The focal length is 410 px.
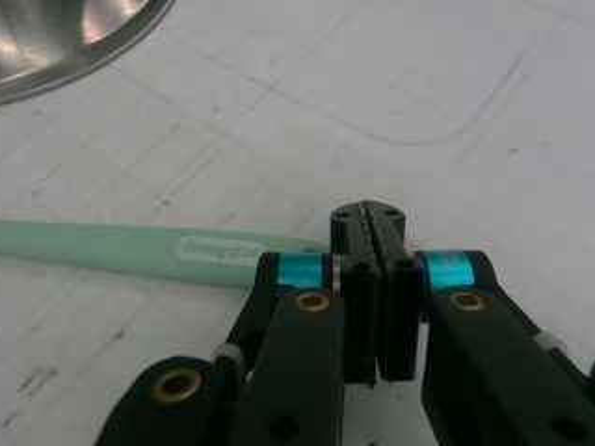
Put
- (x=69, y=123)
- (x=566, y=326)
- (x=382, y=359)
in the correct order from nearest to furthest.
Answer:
1. (x=382, y=359)
2. (x=566, y=326)
3. (x=69, y=123)

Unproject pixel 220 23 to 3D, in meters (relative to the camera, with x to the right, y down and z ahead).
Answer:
(-0.031, -0.082, 0.167)

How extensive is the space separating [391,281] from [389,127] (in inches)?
3.32

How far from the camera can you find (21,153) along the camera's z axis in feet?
0.459

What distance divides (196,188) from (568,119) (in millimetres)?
126

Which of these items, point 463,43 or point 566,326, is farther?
point 463,43

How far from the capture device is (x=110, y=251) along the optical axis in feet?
0.373

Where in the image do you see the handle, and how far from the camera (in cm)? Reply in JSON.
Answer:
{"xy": [114, 246], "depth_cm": 11.4}

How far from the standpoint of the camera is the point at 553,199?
0.385 ft

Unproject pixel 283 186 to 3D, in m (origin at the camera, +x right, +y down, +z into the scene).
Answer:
(-0.004, -0.011, 0.126)

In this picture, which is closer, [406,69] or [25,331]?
[25,331]

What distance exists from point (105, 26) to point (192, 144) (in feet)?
0.228

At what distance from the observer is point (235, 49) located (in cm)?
15.8

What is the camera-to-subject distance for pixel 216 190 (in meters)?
0.127

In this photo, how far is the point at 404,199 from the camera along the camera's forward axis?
0.397ft

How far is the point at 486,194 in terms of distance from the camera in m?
0.120

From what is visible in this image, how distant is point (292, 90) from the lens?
14.6 cm

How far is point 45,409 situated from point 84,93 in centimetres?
10.7
